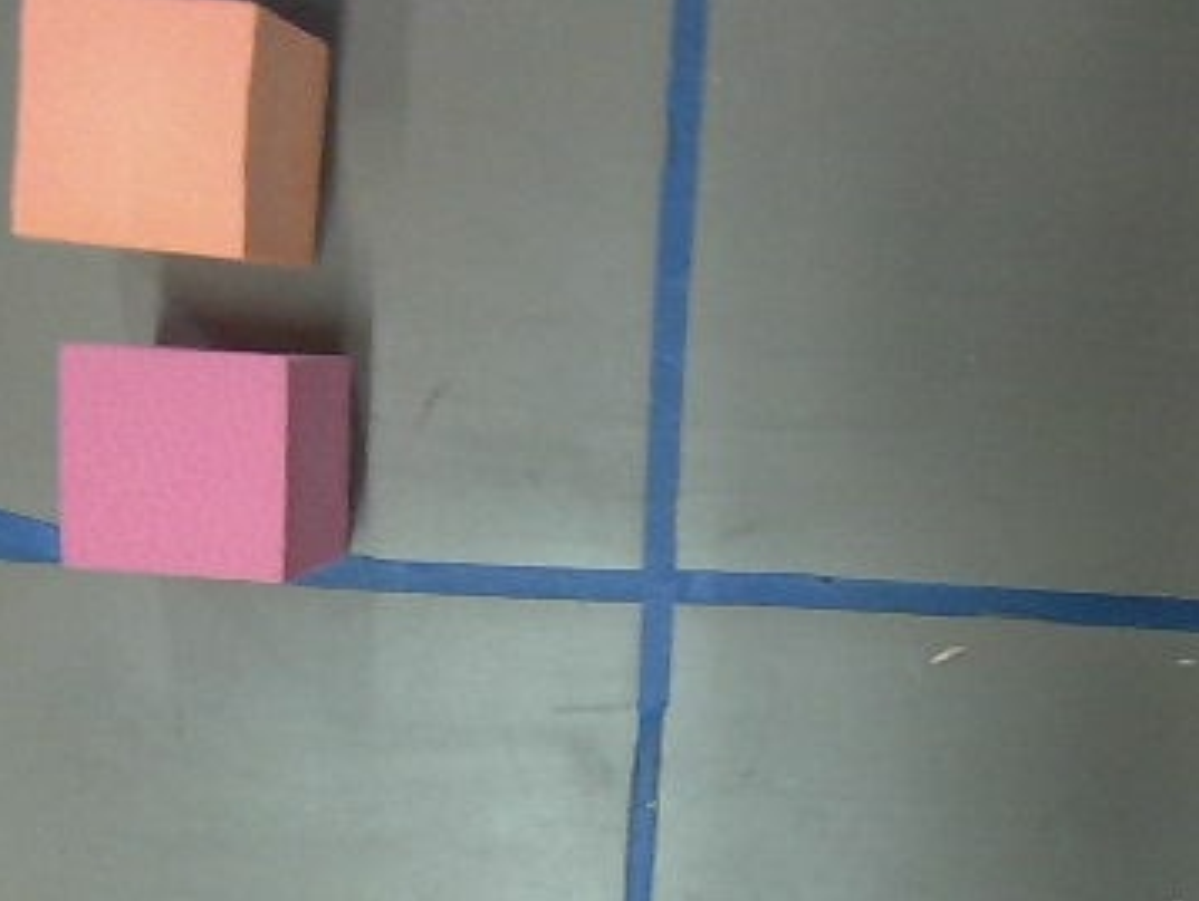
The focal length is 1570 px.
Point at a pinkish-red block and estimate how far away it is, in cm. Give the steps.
Location: (209, 467)
Opposite edges: (61, 463), (349, 463)
Span in pixels = 349 - 61 = 288 px
True span ~ 7.7 cm
Depth = focal length * true span / span in pixels = 1570 * 7.7 / 288 = 42.0 cm
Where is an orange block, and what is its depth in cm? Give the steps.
Location: (172, 108)
Opposite edges: (16, 109), (323, 137)
Span in pixels = sqrt((323 - 16)**2 + (137 - 109)**2) = 308 px
True span ~ 7.8 cm
Depth = focal length * true span / span in pixels = 1570 * 7.8 / 308 = 39.8 cm
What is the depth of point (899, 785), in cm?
48.4
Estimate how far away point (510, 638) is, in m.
0.476
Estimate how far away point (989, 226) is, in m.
0.444
